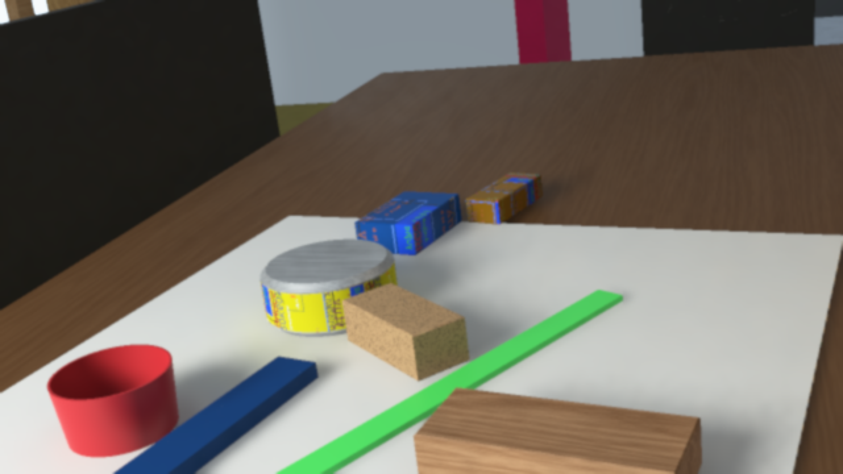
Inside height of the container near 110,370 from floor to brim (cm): 2.6
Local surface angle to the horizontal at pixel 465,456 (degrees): 90
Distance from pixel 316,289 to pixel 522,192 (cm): 25.0
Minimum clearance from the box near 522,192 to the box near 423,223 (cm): 0.5
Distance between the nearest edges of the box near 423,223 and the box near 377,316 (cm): 11.7
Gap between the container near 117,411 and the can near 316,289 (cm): 9.0
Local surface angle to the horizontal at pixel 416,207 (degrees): 0
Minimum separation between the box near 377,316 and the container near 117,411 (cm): 10.7
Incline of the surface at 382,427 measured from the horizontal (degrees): 1
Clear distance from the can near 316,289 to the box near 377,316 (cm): 0.6
